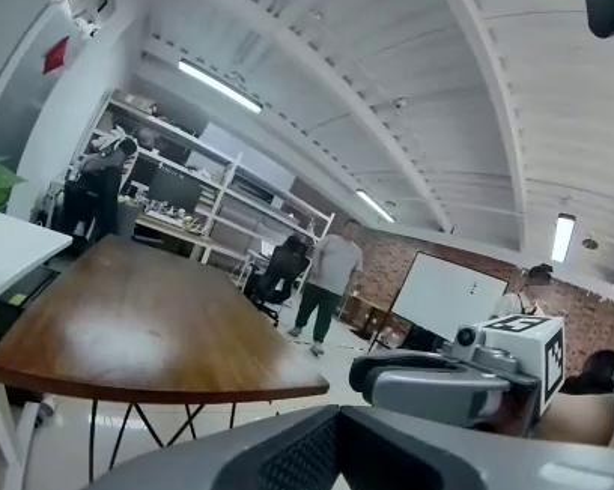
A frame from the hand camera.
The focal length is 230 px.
> i need the depth for the point at (467,122)
In centimetres, please. Roughly is fine. Say it as you would aloud.
One hundred ninety-two centimetres
> What's the distance from my viewpoint to the point at (533,367), in centimetres? Roughly is fine. Say it as you would aloud.
Ten centimetres
> the point at (249,98) or the point at (267,356) nearer to camera
The point at (267,356)
> Estimate how far the point at (467,122) lies from the point at (209,200) in the physical scene. In centimetres, please. Roughly is fine. Say it as you would aloud.
Three hundred thirty-two centimetres
> Find out if the point at (407,382) is farther than 7 centimetres from the camera
(Y/N)
Y
> farther from camera: the point at (209,200) or the point at (402,271)?
The point at (402,271)
